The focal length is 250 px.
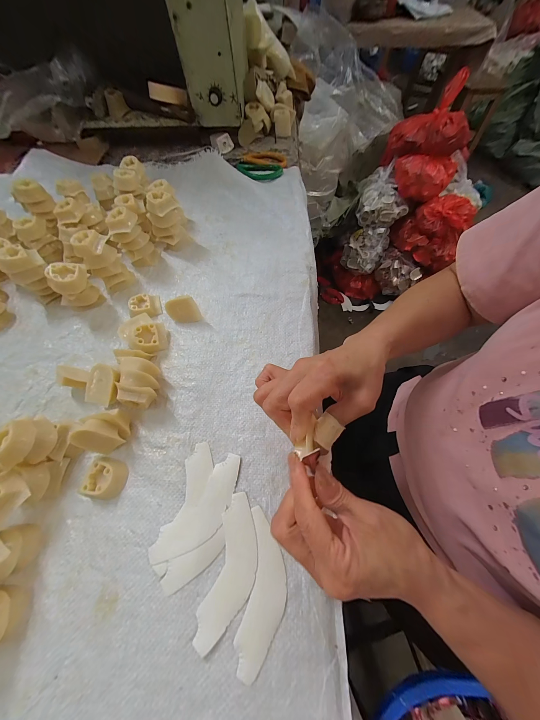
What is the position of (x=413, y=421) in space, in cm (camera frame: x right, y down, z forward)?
(16.8, 7.2, 29.2)

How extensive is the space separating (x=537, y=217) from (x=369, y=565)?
29.8 centimetres

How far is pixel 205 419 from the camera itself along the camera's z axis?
0.991 feet

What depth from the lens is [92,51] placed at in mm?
500

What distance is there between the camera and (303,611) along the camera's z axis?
22.3 centimetres

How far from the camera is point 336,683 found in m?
0.205

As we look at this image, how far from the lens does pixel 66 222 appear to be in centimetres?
37.3

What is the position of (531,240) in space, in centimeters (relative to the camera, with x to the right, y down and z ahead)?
(21.8, -10.0, 20.1)

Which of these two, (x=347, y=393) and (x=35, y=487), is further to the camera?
(x=35, y=487)

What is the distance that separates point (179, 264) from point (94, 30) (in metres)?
0.511

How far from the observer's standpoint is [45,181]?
534 millimetres

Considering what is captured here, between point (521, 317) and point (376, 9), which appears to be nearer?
point (521, 317)

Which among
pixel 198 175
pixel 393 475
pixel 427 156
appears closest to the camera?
pixel 393 475

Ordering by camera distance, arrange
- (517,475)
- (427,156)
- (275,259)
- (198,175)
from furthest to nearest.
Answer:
(427,156) > (198,175) > (275,259) > (517,475)

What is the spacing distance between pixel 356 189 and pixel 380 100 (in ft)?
1.241

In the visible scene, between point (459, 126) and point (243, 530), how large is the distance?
56.42 inches

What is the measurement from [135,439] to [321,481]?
223mm

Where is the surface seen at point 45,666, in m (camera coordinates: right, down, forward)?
(-0.187, 0.254, 0.216)

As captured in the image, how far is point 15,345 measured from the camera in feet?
1.174

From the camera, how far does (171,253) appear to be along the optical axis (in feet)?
1.398

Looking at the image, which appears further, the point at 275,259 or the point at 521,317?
the point at 275,259

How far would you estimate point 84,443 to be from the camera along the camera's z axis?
270mm

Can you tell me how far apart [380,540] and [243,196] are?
1.813 feet
